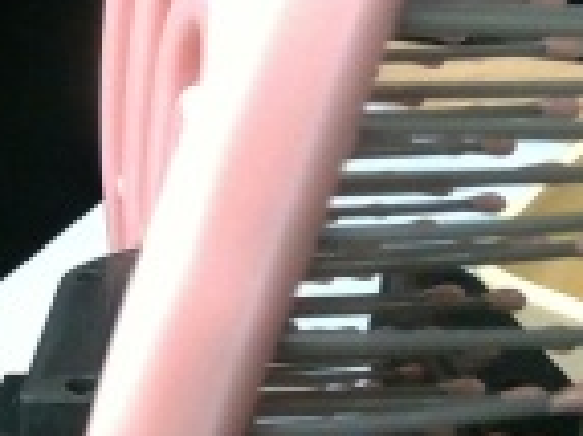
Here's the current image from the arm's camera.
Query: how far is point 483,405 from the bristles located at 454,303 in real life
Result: roughly 1.0 cm
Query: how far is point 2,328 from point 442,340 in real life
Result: roughly 43.0 cm
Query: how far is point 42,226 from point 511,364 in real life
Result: roughly 129.7 cm
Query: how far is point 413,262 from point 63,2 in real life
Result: roughly 123.9 cm
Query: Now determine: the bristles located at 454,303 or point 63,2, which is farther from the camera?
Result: point 63,2
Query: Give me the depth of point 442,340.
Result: roughly 7.2 cm
